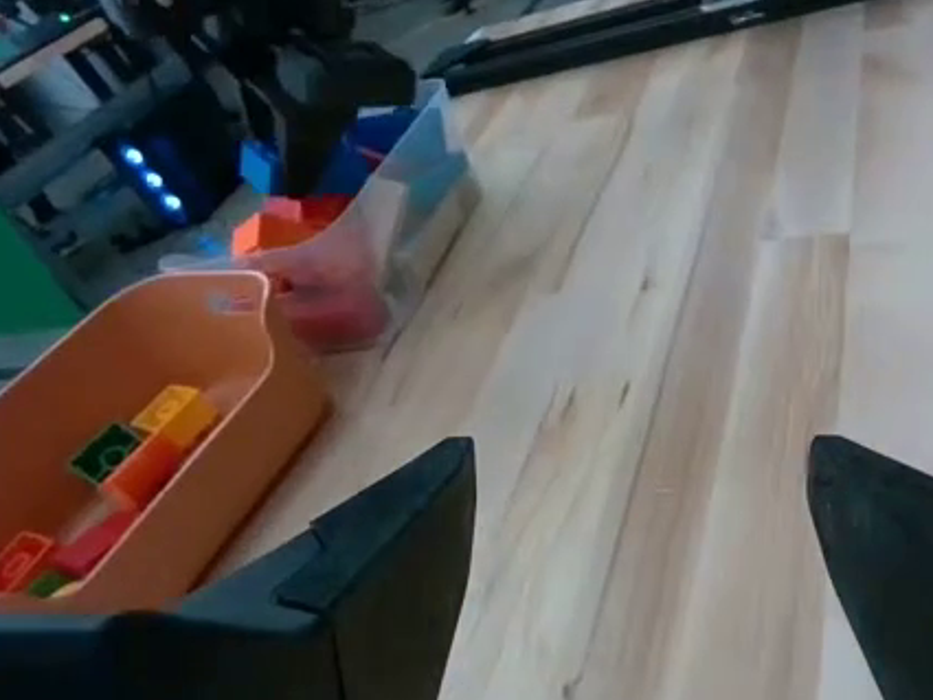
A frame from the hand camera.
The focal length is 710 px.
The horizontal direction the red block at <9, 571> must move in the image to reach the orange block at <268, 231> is right.
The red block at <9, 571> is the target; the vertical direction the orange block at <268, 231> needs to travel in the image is down.
